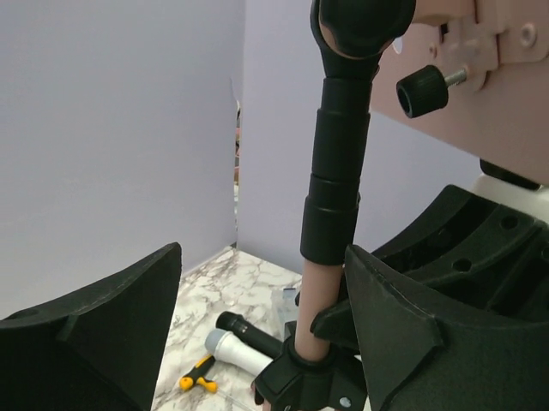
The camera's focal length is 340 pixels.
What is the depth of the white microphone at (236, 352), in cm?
52.4
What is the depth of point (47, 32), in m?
0.454
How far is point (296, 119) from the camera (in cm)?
77.4
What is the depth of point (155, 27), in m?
0.590
